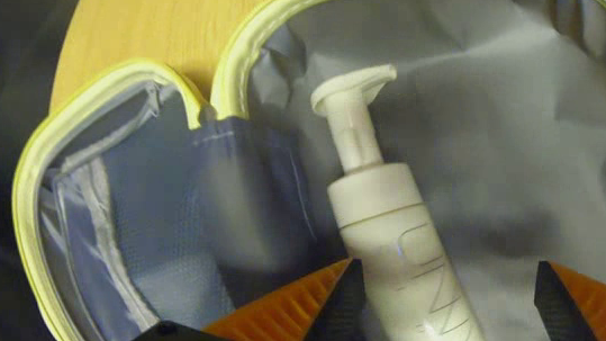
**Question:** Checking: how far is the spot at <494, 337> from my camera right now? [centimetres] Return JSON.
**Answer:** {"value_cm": 18.8}

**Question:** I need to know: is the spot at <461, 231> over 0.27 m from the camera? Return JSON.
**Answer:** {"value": false}

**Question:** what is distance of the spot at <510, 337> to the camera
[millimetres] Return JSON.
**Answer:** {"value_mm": 184}

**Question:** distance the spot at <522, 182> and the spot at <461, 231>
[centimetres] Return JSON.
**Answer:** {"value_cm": 5.3}

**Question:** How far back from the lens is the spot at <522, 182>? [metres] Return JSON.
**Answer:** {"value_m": 0.193}

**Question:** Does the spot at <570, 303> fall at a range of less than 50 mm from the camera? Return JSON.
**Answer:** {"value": false}

